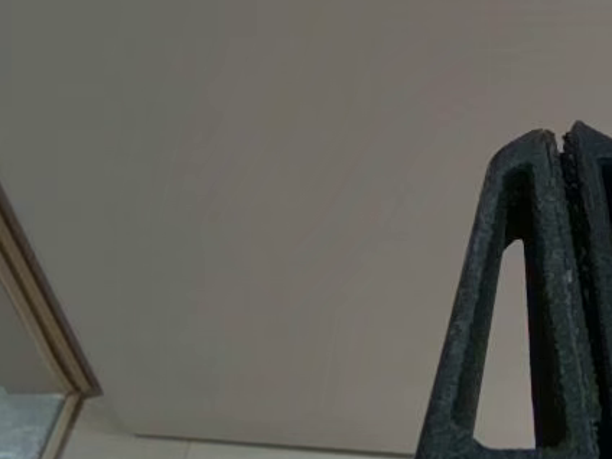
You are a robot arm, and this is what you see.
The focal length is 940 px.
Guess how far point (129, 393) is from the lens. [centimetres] 99.5 cm
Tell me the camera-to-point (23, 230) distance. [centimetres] 85.8 cm
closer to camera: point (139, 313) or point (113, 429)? point (139, 313)
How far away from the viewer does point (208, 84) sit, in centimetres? 69.5 cm
